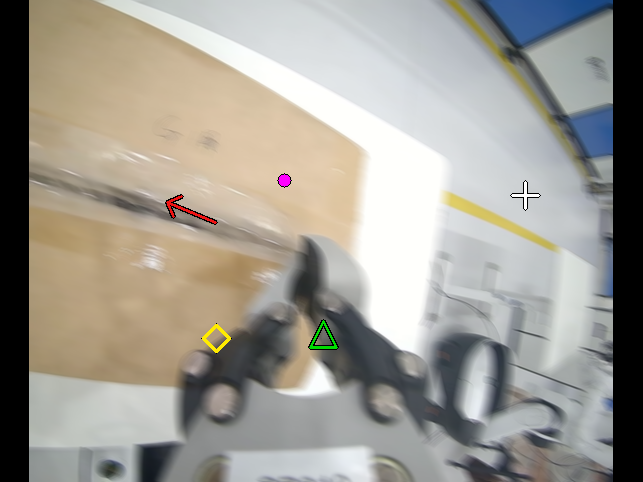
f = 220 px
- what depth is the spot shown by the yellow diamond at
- about 0.153 m
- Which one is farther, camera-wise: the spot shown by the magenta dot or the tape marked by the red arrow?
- the spot shown by the magenta dot
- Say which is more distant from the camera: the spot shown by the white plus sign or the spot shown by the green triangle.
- the spot shown by the white plus sign
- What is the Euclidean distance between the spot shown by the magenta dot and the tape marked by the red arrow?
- about 0.078 m
